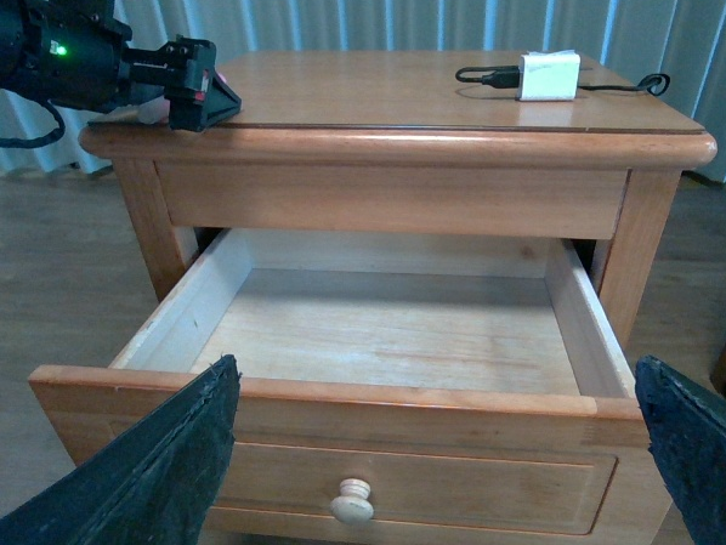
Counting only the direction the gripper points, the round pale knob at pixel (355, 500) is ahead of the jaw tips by 3.6 inches.
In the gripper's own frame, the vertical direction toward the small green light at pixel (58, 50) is up.
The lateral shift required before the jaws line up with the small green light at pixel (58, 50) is 8.0 inches left.
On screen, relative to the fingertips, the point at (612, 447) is lower.
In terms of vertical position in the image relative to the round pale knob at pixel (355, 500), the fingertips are further up.
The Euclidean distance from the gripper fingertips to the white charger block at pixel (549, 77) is 14.9 inches.
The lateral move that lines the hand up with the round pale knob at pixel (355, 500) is 1.1 inches left.
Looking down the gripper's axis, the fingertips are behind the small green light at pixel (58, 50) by 8.9 inches.
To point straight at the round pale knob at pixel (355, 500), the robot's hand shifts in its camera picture down.
